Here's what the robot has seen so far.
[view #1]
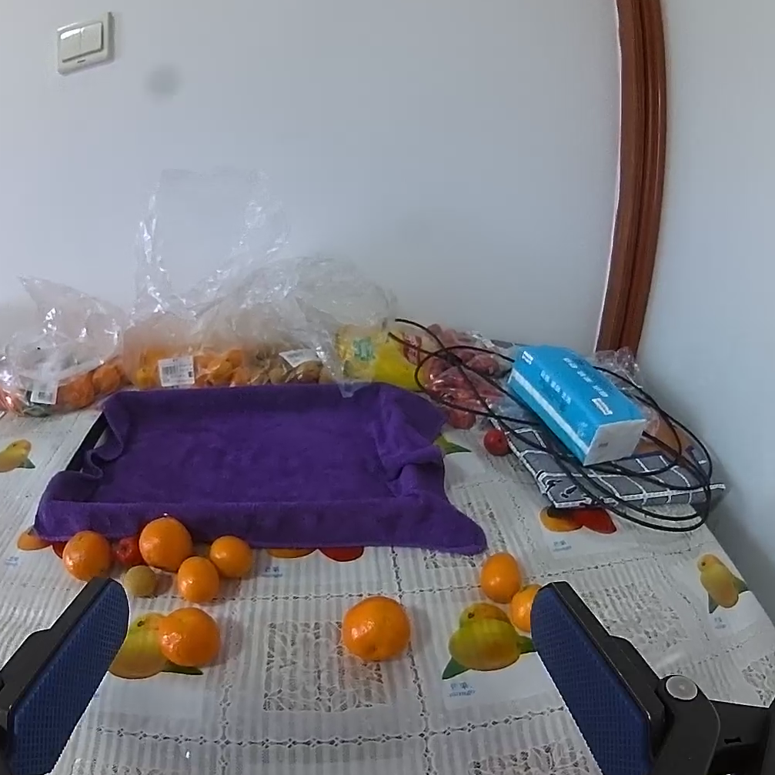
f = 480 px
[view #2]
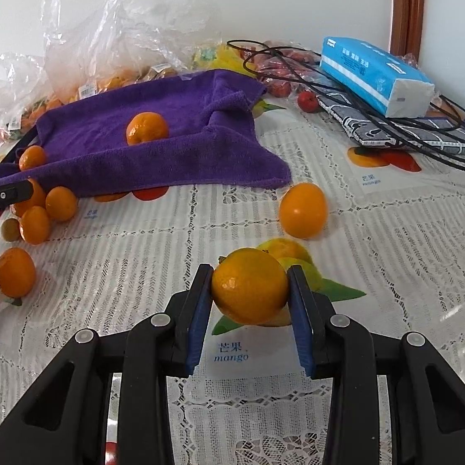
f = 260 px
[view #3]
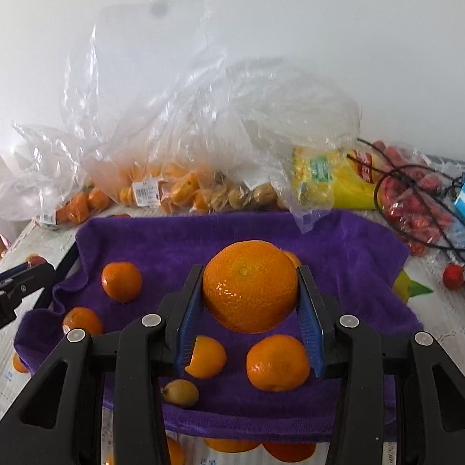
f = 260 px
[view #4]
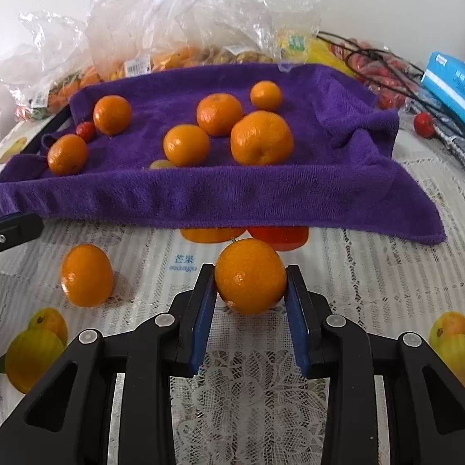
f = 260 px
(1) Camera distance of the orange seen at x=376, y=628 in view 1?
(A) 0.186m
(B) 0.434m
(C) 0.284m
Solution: C
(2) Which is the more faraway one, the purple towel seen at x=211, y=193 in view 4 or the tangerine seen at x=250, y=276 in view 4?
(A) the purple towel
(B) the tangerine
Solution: A
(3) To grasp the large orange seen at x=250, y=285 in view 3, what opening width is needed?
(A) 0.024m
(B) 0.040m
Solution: B
